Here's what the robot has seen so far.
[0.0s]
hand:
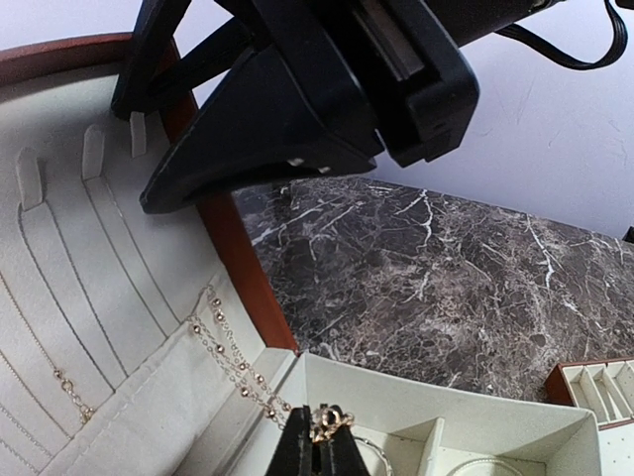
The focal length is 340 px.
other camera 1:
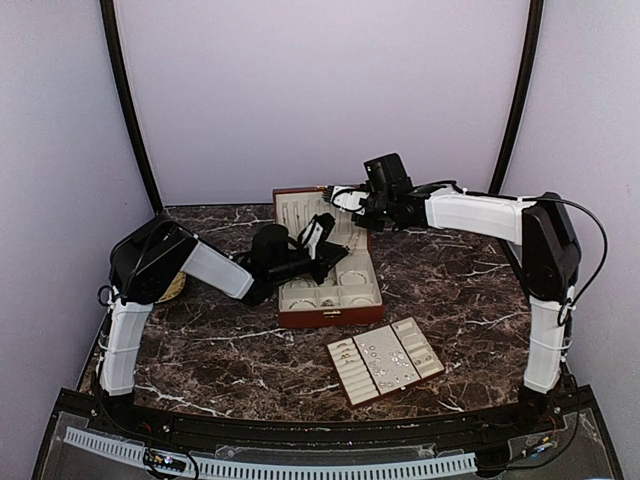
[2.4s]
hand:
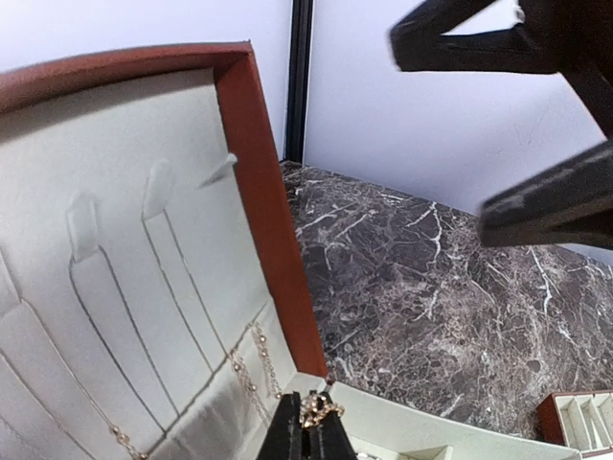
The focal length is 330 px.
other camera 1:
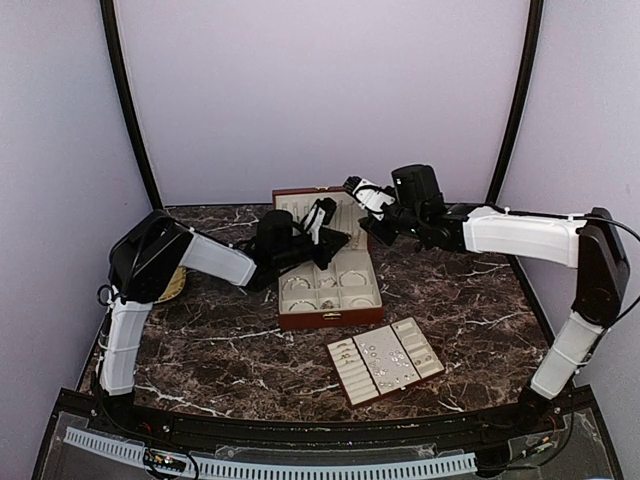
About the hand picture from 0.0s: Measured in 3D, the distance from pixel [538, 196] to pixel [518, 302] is 0.316 metres.
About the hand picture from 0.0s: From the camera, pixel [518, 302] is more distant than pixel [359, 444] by 0.113 metres.
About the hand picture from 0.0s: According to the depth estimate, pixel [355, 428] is 0.185 metres from the camera.
